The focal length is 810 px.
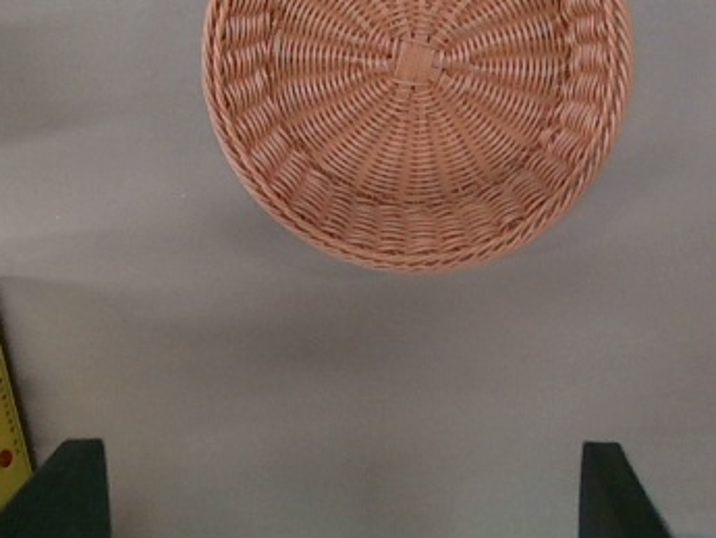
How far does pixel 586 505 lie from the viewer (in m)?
0.144

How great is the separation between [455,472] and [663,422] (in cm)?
17.9

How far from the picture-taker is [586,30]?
21.17 inches

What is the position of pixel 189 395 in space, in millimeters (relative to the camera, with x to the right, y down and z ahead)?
(-140, 104, 697)

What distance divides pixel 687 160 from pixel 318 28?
297 millimetres

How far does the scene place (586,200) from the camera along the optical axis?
0.612 metres

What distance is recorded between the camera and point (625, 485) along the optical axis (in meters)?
0.129

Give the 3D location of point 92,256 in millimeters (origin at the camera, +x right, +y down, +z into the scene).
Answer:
(-213, -11, 664)

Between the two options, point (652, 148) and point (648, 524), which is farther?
point (652, 148)

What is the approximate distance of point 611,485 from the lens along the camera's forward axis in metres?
0.130

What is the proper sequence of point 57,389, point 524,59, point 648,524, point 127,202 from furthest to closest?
1. point 57,389
2. point 127,202
3. point 524,59
4. point 648,524

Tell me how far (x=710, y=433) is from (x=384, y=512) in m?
0.284

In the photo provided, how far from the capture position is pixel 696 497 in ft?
2.252

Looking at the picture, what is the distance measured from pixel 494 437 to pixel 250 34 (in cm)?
38.1

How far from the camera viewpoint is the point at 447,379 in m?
0.671

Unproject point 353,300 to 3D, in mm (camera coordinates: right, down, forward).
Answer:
(-2, 24, 656)

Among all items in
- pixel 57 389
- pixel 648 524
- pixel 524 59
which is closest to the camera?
pixel 648 524

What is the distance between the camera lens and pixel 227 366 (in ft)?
2.248

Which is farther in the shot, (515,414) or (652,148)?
(515,414)

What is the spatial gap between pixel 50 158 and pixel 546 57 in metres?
0.390

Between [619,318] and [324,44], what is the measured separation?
0.317m

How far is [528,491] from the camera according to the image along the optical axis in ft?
2.291

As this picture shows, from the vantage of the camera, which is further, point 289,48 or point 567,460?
point 567,460
